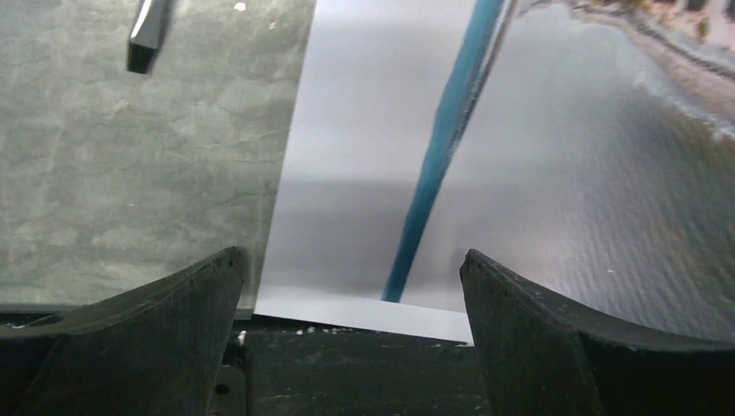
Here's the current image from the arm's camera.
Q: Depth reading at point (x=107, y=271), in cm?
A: In this image, the depth of point (x=107, y=271) is roughly 14.7 cm.
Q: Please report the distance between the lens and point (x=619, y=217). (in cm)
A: Point (x=619, y=217) sits 17.3 cm from the camera.
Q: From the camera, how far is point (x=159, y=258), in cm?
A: From the lens, point (x=159, y=258) is about 14.8 cm away.
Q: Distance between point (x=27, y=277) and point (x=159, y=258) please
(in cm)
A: As the crow flies, point (x=27, y=277) to point (x=159, y=258) is 5.0 cm.
